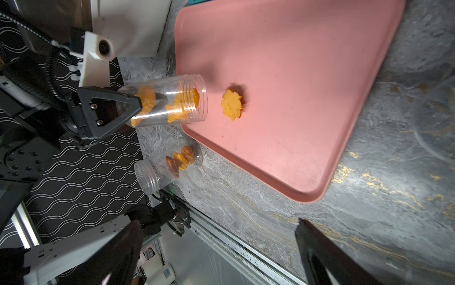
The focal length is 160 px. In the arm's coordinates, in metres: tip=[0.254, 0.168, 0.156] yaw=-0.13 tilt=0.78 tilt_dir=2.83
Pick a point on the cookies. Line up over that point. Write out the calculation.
Cookies: at (232, 105)
Where the gripper would land: (305, 154)
Error right in the picture ≈ -0.106 m
Error up in the picture ≈ 0.047 m
Picture right, in the arm's axes = (cos(yaw), sin(yaw)) = (cos(-0.13), sin(-0.13)) = (0.992, -0.130)
Picture up, in the arm's axes = (-sin(yaw), cos(yaw)) = (0.130, 0.992)
Move = error right * picture right + error up * picture up = -0.106 * (0.992, -0.130) + 0.047 * (0.130, 0.992) = (-0.099, 0.060) m
Target = tip + move = (0.254, 0.168) + (-0.099, 0.060) = (0.155, 0.228) m
Length of the move = sqrt((-0.099)^2 + 0.060^2) = 0.116 m
Lined up before moving (within 0.02 m)? 0.116 >= 0.02, so no
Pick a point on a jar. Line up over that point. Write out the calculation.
Jar: at (167, 101)
Where the gripper would land: (305, 154)
Error right in the picture ≈ -0.156 m
Error up in the picture ≈ 0.053 m
Picture right, in the arm's axes = (cos(yaw), sin(yaw)) = (cos(-0.13), sin(-0.13)) = (0.992, -0.130)
Picture up, in the arm's axes = (-sin(yaw), cos(yaw)) = (0.130, 0.992)
Move = error right * picture right + error up * picture up = -0.156 * (0.992, -0.130) + 0.053 * (0.130, 0.992) = (-0.148, 0.073) m
Target = tip + move = (0.254, 0.168) + (-0.148, 0.073) = (0.106, 0.241) m
Length of the move = sqrt((-0.148)^2 + 0.073^2) = 0.165 m
Lined up before moving (within 0.02 m)? 0.165 >= 0.02, so no
